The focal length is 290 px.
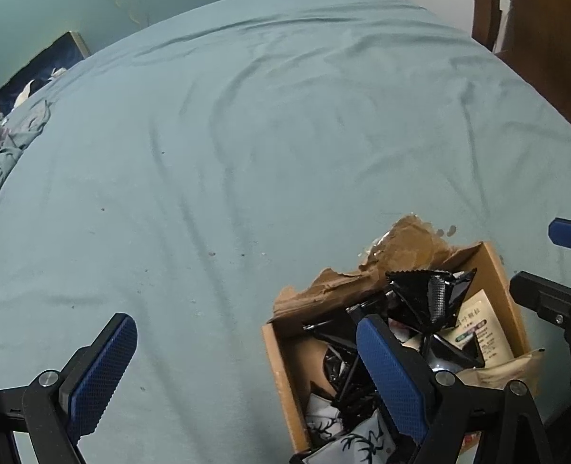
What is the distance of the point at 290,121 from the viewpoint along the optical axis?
352 mm

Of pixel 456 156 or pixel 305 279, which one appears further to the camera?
pixel 456 156

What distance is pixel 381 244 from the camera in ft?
0.543

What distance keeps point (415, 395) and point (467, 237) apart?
0.803 feet

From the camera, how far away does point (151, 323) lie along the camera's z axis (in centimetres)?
24.3

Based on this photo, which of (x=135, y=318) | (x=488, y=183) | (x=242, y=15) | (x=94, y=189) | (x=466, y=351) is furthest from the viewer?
(x=242, y=15)

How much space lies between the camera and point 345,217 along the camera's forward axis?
0.281 metres

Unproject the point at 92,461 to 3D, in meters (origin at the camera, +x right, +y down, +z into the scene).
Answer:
(-0.177, 0.226, 0.172)

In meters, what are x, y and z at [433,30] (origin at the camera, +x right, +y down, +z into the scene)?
(0.339, -0.431, 0.468)

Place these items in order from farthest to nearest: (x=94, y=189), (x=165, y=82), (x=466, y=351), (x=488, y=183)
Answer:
(x=165, y=82) → (x=94, y=189) → (x=488, y=183) → (x=466, y=351)

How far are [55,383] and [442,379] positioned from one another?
114 mm

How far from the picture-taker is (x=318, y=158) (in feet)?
1.044

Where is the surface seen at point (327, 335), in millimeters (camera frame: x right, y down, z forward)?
(28, 66, 178)

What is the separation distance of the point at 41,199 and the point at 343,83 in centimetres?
50.0

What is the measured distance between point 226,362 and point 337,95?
13.80 inches

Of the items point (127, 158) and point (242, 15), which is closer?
point (127, 158)

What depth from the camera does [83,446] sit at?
7.07 inches

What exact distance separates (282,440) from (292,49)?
0.549 m

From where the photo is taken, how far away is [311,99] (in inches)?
14.62

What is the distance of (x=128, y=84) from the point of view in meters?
0.472

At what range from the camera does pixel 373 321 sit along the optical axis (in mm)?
108

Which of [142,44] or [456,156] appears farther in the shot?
[142,44]

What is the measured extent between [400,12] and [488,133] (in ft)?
1.440
